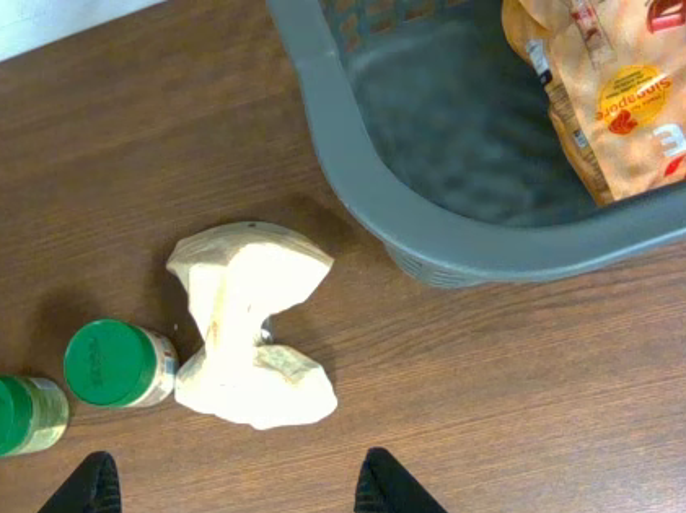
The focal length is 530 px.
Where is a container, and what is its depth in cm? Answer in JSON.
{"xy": [7, 412], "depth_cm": 40.3}
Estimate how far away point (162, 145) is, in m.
0.52
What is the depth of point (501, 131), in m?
0.44
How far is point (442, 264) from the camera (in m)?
0.17
